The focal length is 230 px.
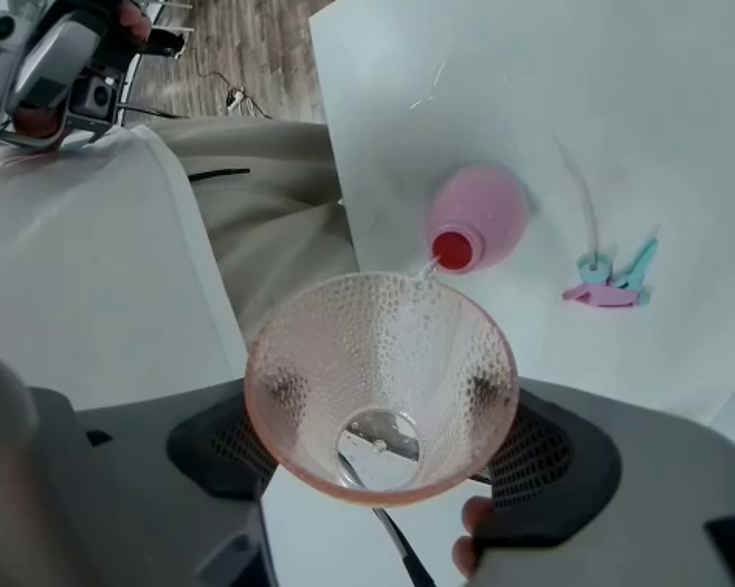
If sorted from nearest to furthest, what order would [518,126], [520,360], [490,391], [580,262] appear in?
[490,391] → [518,126] → [580,262] → [520,360]

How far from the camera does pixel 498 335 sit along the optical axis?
6.5 cm

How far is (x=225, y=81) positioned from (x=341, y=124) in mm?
1975

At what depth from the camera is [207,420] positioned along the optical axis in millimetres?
52

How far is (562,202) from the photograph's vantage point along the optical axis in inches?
6.86

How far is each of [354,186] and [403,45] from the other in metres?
0.180

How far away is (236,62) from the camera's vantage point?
1.096 metres

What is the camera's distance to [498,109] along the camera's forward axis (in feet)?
0.535

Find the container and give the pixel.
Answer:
(481,214)

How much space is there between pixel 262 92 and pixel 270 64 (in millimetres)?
185

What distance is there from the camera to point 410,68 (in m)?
0.181

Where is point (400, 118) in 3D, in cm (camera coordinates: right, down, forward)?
(3.5, -19.2, 21.6)

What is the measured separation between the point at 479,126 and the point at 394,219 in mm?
145

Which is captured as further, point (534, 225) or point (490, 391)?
point (534, 225)

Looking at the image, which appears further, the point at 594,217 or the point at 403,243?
the point at 403,243

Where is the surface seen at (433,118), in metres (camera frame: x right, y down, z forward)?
(0.067, -0.181, 0.199)

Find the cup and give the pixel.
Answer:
(379, 380)

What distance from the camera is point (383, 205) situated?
0.922 ft

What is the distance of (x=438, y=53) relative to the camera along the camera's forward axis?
159mm
